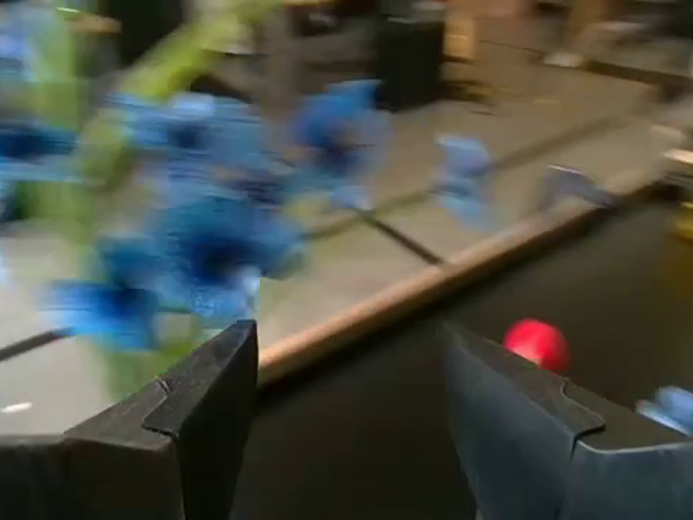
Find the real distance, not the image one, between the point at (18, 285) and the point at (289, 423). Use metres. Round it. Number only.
2.1

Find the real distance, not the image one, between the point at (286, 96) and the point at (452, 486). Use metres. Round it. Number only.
3.6

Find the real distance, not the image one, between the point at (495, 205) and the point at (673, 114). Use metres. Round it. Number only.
2.0

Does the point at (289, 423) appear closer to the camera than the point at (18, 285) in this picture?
Yes.

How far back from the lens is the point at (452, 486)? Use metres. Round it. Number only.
0.3

